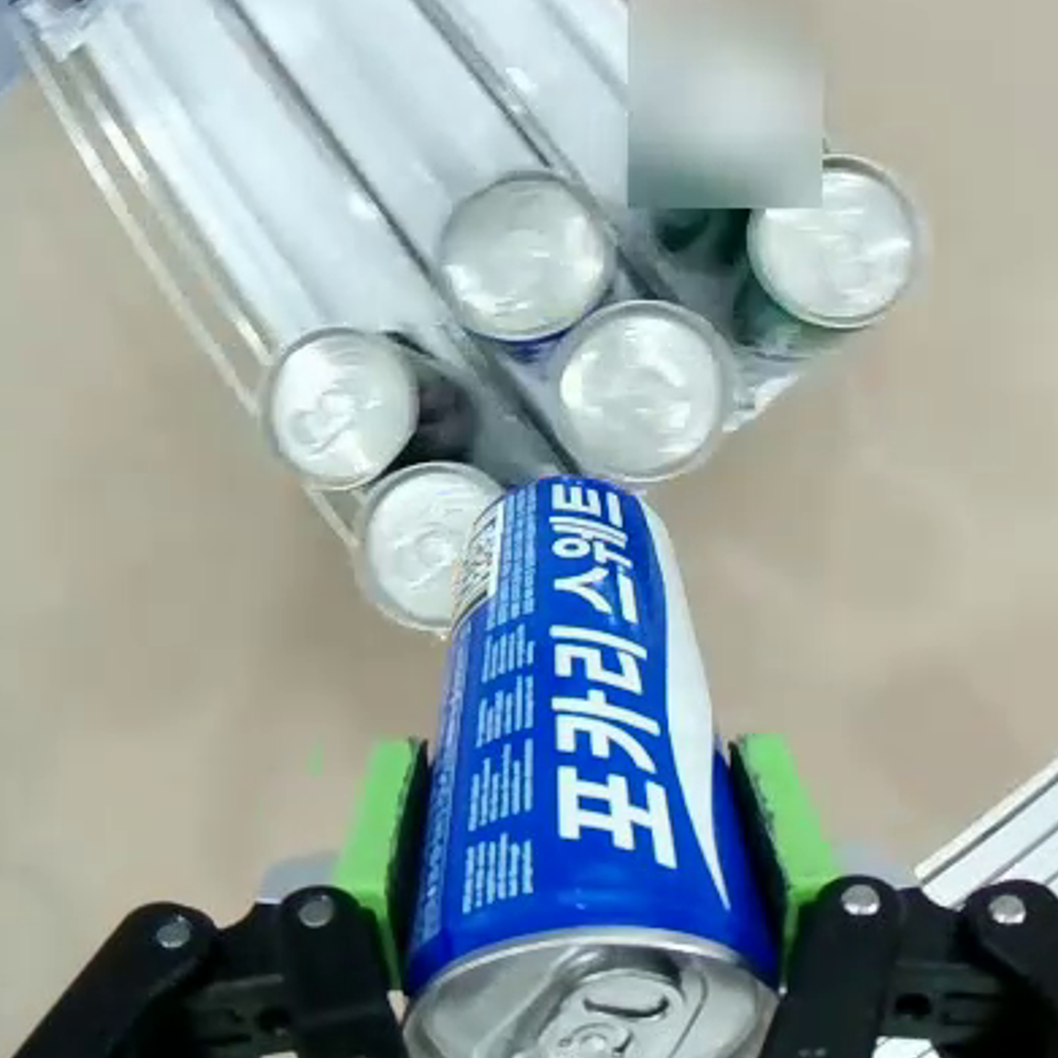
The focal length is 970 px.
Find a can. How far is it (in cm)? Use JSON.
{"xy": [591, 948], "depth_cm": 9.7}
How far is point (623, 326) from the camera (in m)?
0.272
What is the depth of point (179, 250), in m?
0.424
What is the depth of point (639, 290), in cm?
41.0
